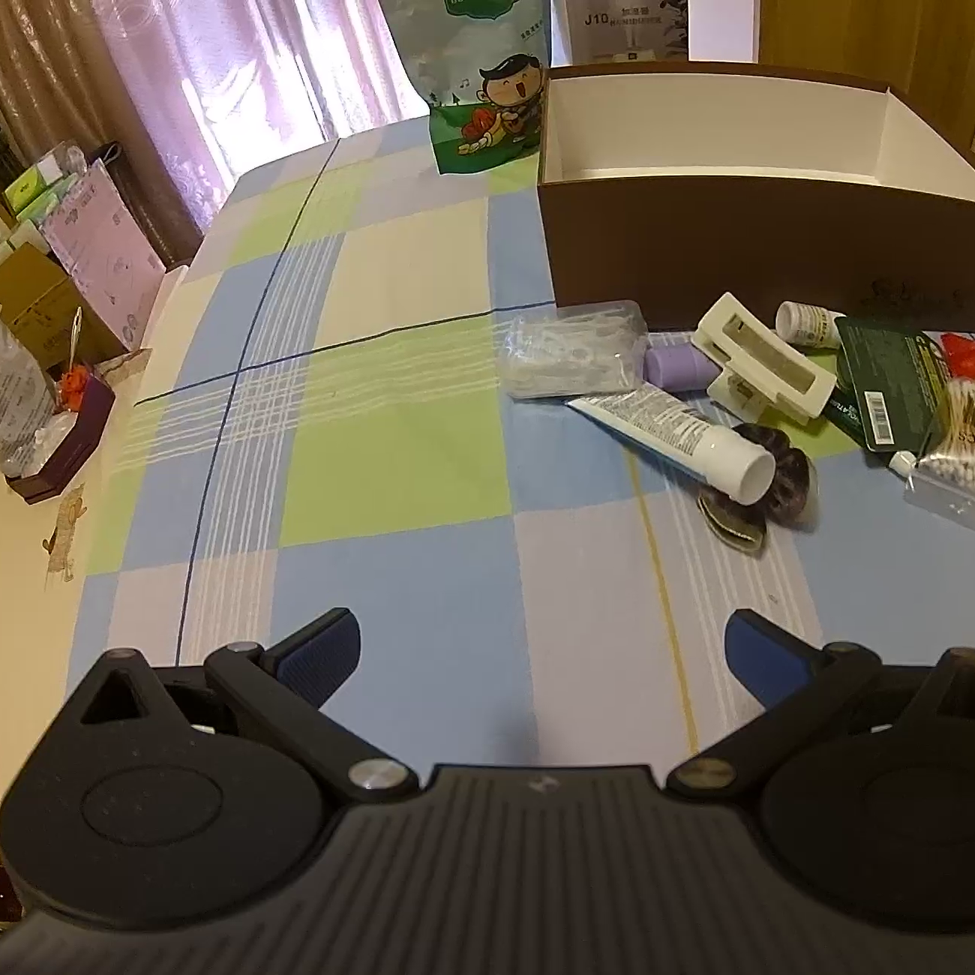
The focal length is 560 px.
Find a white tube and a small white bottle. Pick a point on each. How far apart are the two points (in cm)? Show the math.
White tube: at (648, 414), depth ≈ 28.8 cm
Small white bottle: at (810, 326), depth ≈ 31.6 cm
Offset in the image plane ≈ 13.0 cm
Depth offset = 31.6 - 28.8 = 2.8 cm
Total distance = sqrt(offset in the image plane^2 + depth offset^2) = sqrt(13.0^2 + 2.8^2) = 13.3 cm
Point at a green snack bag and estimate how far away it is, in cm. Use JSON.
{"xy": [477, 58], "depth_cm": 42.3}
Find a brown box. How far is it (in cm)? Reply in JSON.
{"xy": [689, 181], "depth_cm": 26.3}
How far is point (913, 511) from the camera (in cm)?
26.6
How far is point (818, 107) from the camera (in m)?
0.396
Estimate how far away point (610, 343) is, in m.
0.322
